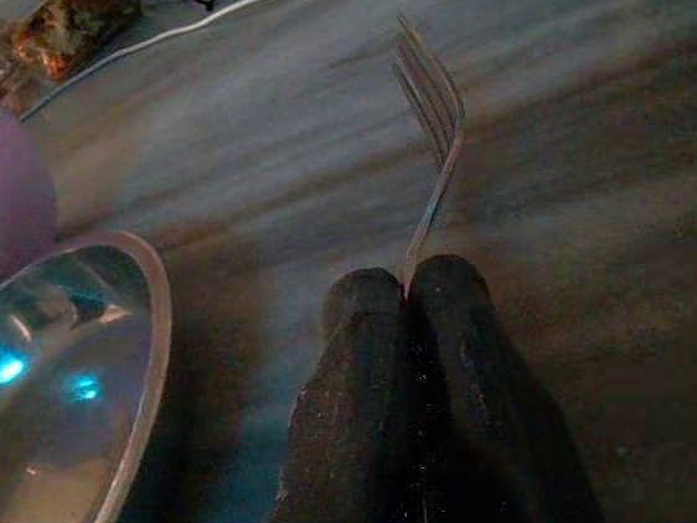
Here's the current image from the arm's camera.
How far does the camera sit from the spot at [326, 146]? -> 177 mm
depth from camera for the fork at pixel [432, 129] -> 153 mm
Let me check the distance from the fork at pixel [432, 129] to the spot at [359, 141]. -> 27 mm
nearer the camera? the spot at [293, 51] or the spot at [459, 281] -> the spot at [459, 281]
